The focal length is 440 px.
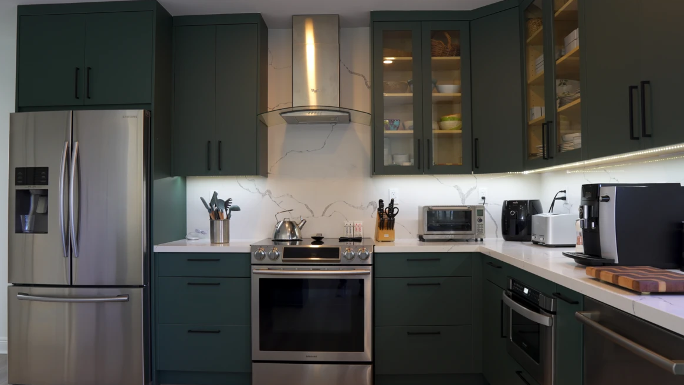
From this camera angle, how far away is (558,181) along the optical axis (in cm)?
302

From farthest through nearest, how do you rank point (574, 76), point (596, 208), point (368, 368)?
point (368, 368), point (574, 76), point (596, 208)

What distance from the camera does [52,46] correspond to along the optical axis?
9.44 feet

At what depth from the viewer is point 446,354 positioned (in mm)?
2744

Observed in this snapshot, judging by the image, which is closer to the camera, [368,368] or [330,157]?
[368,368]

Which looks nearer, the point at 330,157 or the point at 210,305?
the point at 210,305

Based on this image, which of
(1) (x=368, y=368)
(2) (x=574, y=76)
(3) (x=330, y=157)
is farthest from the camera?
(3) (x=330, y=157)

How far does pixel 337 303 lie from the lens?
2.71m

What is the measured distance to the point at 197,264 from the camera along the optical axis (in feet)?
9.19

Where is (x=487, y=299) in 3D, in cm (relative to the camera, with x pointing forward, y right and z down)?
(264, 87, 64)

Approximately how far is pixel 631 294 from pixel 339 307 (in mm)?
1709

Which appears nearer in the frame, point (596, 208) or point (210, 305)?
point (596, 208)

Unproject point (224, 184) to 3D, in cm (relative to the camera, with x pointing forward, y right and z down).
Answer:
(342, -92, -6)

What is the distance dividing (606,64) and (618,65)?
0.29ft

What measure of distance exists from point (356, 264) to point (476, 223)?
91 cm

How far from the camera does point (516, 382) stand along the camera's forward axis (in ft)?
7.05

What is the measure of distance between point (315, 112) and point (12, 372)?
2546 millimetres

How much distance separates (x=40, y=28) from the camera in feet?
9.46

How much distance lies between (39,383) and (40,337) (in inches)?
11.5

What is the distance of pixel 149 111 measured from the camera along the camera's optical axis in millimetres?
2815

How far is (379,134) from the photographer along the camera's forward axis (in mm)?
3085

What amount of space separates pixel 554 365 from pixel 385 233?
149cm

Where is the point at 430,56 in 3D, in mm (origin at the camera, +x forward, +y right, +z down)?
(3095, 624, -965)
